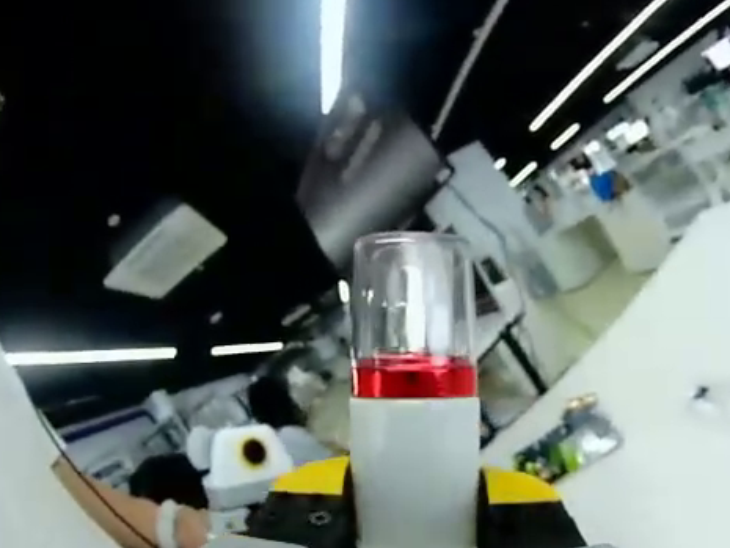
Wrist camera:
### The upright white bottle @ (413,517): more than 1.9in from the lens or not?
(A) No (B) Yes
B

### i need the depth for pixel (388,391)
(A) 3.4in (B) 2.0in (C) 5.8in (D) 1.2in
A

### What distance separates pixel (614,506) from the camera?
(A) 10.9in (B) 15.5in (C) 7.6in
C

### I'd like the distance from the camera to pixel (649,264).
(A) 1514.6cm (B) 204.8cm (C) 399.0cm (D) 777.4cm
B

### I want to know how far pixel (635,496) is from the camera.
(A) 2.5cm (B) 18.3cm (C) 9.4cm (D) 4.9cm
B

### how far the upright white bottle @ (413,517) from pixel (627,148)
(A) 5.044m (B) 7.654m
A

